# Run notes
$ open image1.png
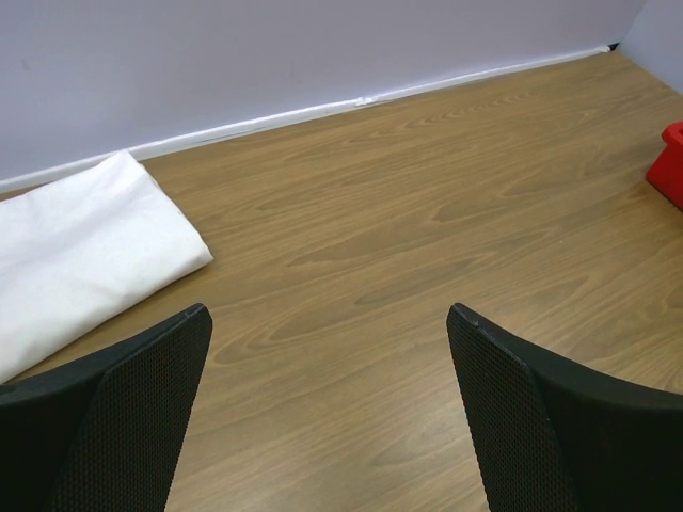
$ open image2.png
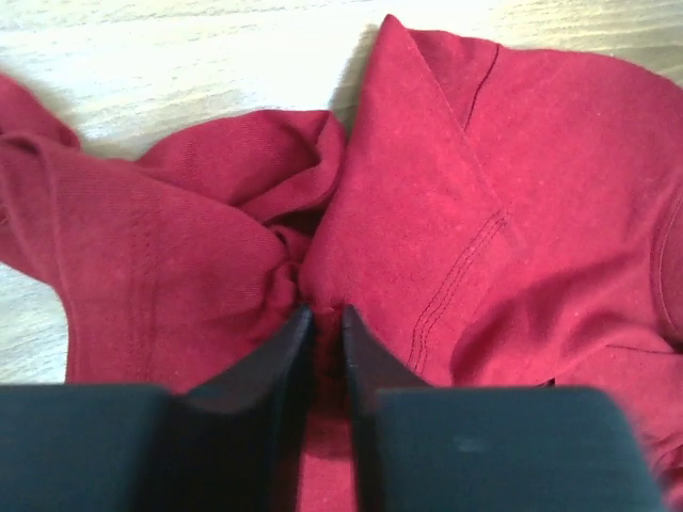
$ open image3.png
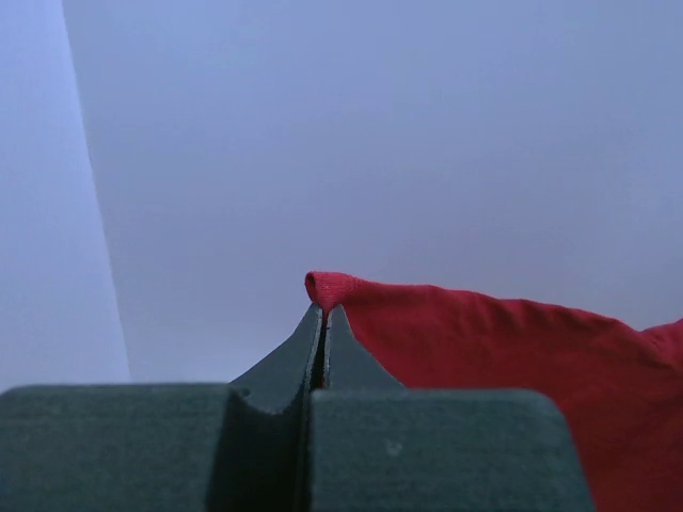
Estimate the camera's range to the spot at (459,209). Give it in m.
0.638
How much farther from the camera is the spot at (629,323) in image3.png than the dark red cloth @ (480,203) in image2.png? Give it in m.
0.593
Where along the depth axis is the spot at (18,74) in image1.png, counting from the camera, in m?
0.453
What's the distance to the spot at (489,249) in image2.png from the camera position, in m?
0.191
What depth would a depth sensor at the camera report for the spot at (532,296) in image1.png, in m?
0.459
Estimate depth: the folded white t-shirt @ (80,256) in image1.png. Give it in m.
0.410
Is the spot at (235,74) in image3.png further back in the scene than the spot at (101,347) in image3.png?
no
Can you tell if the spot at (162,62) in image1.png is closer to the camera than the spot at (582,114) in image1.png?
yes
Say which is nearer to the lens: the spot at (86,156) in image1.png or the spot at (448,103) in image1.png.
spot at (86,156) in image1.png
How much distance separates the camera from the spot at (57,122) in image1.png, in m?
0.507
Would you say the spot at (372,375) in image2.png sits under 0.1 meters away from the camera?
yes
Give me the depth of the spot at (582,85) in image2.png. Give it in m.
0.201
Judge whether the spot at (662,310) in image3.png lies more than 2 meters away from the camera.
no
